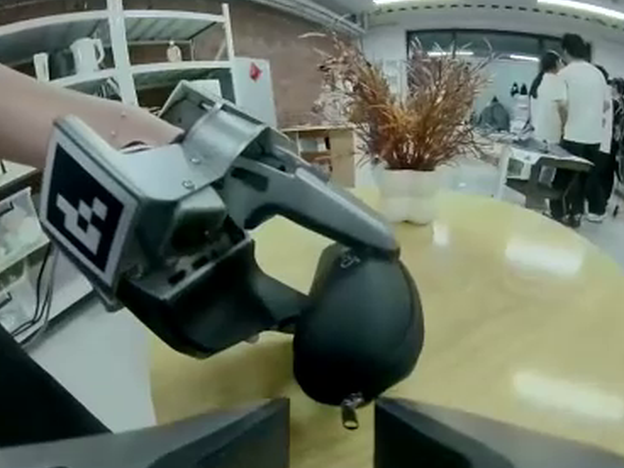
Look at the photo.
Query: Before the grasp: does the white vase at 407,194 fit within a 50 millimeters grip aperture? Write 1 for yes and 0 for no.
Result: 0
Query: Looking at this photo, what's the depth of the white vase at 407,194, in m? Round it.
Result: Roughly 0.34 meters.
